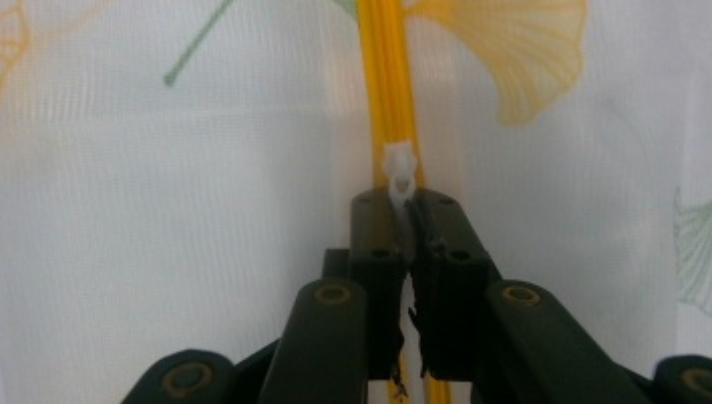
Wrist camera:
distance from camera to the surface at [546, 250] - 0.123 m
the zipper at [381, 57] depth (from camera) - 0.094 m
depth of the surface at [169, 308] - 0.112 m
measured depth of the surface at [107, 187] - 0.106 m
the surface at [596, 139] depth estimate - 0.119 m
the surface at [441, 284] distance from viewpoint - 0.074 m
